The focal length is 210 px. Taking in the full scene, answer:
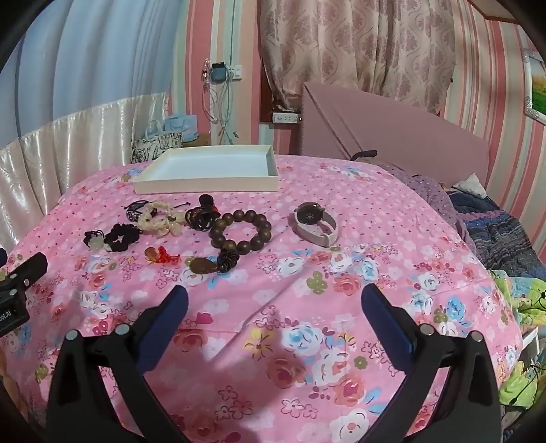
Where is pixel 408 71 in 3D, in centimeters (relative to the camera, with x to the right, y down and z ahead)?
(89.9, -102.2, 90.0)

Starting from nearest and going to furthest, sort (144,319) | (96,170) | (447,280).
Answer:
(144,319) → (447,280) → (96,170)

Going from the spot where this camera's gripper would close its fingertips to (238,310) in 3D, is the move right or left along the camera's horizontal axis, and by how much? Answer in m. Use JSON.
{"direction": "left", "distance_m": 0.037}

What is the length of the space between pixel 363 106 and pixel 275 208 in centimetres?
106.8

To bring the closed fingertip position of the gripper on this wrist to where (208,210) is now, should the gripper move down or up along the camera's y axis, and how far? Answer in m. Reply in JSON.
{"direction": "up", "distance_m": 0.059}

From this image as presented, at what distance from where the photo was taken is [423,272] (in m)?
0.250

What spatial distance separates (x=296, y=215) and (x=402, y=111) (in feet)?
4.272

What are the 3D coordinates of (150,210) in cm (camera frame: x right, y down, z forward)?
(-20.7, -2.4, 31.1)

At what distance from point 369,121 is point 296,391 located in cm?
131.2

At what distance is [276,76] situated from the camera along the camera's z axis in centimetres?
93.0

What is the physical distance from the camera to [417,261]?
27.1 cm

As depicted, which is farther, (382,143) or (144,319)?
(382,143)

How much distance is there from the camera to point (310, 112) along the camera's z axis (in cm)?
101.5

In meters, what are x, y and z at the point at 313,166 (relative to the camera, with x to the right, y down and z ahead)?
(0.107, -0.155, 0.544)

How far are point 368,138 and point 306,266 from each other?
1.139 m

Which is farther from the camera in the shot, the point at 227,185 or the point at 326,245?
the point at 227,185

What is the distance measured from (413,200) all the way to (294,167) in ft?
1.059

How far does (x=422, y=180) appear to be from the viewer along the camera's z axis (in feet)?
2.903

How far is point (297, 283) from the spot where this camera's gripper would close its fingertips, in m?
0.108

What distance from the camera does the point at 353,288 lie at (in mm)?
233

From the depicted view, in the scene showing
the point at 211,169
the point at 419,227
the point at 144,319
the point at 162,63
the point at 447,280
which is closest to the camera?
the point at 144,319

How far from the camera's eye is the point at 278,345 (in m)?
0.175

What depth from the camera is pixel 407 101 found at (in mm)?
1050

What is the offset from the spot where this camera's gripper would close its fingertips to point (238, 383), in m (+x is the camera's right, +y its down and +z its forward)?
(-0.031, 0.100, 0.010)

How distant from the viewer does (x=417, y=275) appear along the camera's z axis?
9.77 inches

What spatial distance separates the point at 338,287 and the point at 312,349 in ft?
0.280

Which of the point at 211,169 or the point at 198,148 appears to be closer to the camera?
the point at 211,169
